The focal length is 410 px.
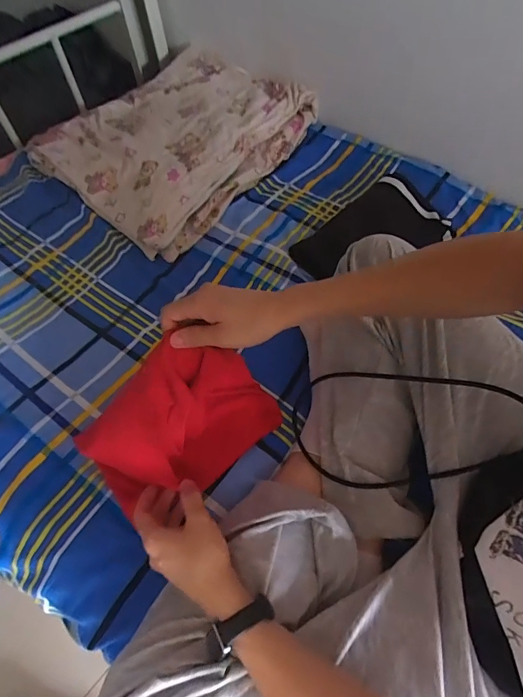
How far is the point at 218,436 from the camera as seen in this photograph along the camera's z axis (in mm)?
551

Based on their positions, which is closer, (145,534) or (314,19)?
(145,534)

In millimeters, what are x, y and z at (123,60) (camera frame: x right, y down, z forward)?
(-422, -878, 1258)

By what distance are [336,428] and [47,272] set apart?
584mm

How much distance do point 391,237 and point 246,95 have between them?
0.588 metres

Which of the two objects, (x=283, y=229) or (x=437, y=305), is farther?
(x=283, y=229)

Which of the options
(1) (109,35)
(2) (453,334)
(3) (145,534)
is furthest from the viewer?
(1) (109,35)

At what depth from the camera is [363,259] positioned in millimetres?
548

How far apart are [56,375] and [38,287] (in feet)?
0.650

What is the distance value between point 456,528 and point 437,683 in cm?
13.3

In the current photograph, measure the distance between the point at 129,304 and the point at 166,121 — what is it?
465 millimetres

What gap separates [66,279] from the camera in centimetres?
74.0

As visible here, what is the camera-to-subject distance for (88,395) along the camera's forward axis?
604 mm

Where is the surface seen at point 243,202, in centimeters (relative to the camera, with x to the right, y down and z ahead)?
(-3.6, -29.9, 84.6)

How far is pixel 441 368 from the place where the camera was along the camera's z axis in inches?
18.80

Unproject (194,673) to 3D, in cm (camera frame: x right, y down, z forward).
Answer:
(-5.5, 26.7, 33.8)

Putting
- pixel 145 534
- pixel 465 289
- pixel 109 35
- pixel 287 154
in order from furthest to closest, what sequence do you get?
1. pixel 109 35
2. pixel 287 154
3. pixel 145 534
4. pixel 465 289

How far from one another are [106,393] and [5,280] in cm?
31.8

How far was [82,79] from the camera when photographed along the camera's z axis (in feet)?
3.792

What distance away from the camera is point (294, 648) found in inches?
13.14

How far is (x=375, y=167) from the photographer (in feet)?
2.764

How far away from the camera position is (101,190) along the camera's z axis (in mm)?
824

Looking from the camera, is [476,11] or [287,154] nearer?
[476,11]
